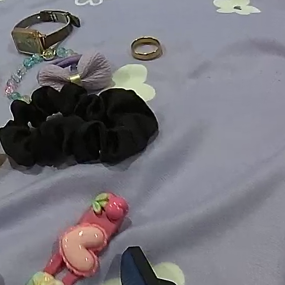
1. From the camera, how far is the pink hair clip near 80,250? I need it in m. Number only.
0.117
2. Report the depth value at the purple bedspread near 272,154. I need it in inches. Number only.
5.9
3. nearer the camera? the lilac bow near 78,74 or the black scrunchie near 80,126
black scrunchie
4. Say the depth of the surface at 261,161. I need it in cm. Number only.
14.8
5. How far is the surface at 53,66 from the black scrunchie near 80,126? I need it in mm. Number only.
68
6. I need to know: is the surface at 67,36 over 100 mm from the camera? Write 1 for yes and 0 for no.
1
